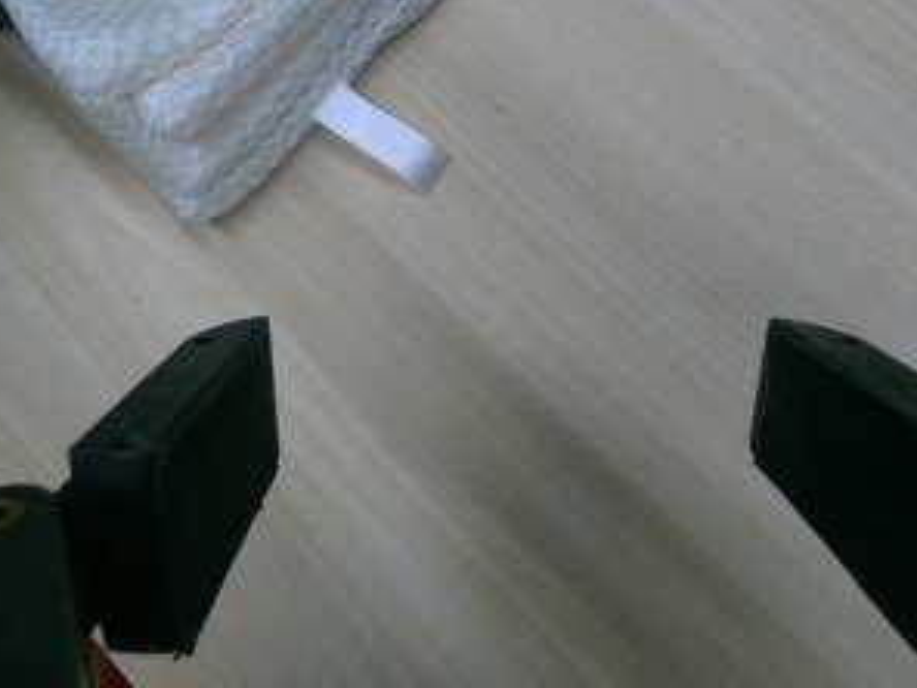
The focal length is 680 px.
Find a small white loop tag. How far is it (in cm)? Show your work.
Pixel: (382, 137)
Endpoints: (324, 99), (440, 176)
Apparent span = √((440 − 324)² + (176 − 99)²) = 139 px
Actual span ≈ 3.3 cm
Depth = focal length × actual span / apparent span = 680 × 3.3 / 139 = 16.1 cm
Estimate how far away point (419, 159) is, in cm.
15.4
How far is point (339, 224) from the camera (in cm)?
15.6
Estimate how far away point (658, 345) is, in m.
0.143
